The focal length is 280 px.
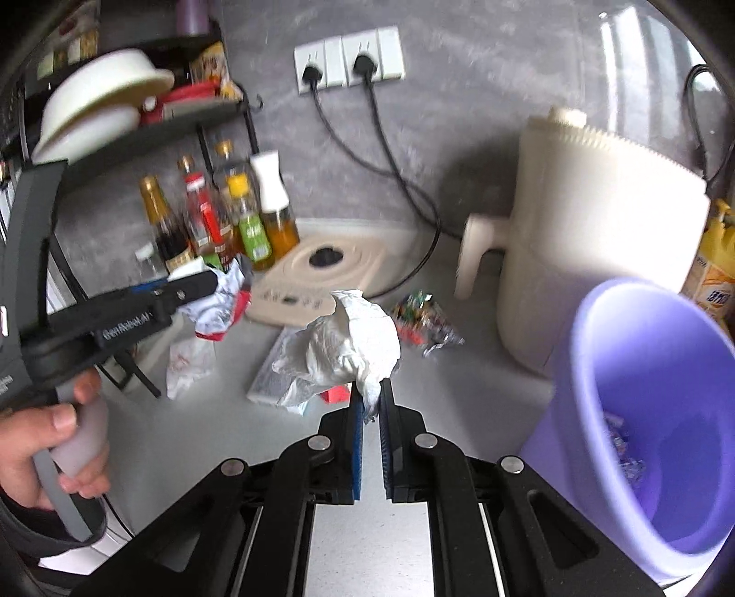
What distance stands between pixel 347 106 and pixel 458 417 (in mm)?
455

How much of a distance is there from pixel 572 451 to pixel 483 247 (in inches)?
10.03

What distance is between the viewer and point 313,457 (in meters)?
0.068

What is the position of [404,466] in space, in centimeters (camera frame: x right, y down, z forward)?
(1.0, 4.1, 6.9)

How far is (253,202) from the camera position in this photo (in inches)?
17.15

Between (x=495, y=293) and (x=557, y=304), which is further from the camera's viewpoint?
(x=495, y=293)

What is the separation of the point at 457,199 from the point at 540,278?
240 millimetres

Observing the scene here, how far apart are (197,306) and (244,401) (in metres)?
0.162

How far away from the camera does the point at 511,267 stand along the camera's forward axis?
26.9 cm

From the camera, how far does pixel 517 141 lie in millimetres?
302

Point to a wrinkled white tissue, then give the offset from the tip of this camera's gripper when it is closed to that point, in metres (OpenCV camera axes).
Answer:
[349, 349], offset (-0.008, -0.023, -0.016)

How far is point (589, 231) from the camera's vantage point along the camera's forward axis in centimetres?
15.7

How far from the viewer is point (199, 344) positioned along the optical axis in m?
0.353

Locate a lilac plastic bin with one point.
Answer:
(653,423)

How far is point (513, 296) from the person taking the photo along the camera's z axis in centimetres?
26.8

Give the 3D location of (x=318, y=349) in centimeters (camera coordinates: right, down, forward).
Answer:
(-2.2, 1.5, 12.3)

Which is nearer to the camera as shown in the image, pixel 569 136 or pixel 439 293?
pixel 569 136

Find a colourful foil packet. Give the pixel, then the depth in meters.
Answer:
(423, 322), 0.294 meters

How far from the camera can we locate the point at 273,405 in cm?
28.8

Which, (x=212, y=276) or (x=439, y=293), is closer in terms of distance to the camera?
(x=212, y=276)

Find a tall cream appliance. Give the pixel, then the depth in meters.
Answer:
[597, 239], 0.155 meters
